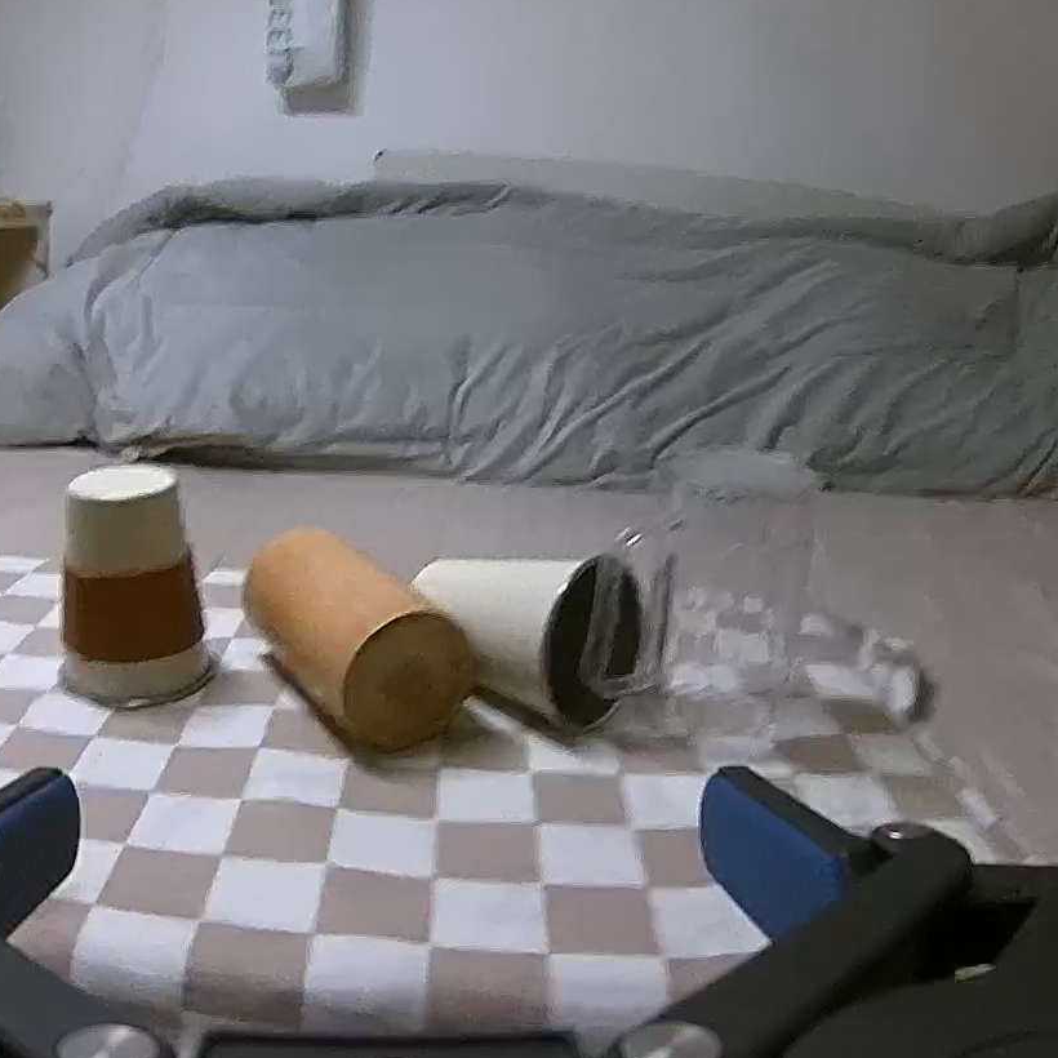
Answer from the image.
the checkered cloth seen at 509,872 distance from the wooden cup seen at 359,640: 118 millimetres.
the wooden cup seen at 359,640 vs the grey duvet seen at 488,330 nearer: The wooden cup.
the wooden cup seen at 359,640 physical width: 67 millimetres.
